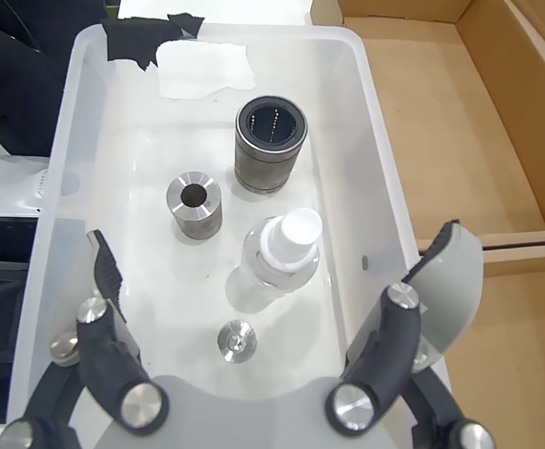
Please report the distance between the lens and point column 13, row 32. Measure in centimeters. 43.6
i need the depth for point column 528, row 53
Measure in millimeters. 274
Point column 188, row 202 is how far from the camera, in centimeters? 20.1
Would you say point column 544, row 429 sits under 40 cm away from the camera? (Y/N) Y
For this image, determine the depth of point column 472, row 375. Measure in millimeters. 225
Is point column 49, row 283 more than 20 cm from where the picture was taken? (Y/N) N
